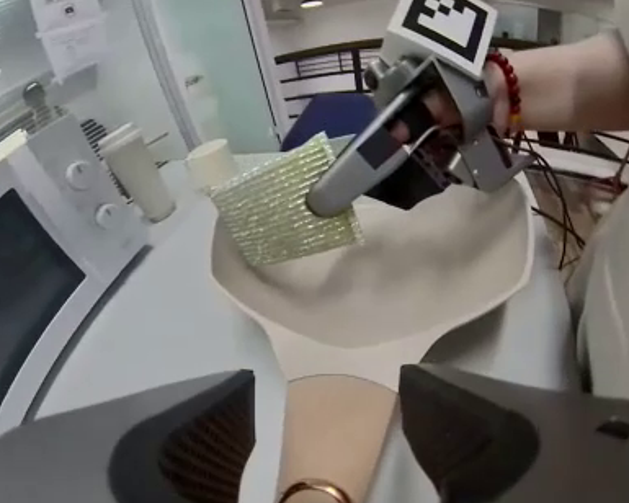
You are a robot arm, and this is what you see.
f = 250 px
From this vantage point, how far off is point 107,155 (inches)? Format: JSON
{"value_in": 14.0}
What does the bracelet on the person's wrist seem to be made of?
It seems to be made of small, mostly red beads.
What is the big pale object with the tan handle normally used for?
Cooking or frying food
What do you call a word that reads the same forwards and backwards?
A palindrome
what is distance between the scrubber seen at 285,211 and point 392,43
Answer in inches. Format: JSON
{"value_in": 5.7}
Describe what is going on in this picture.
A person uses a hand-held gripper to hold a shiny, yellowish-green sponge-like pad over a pale pan on a white table, with a second gripper's jaws at the pan's handle.
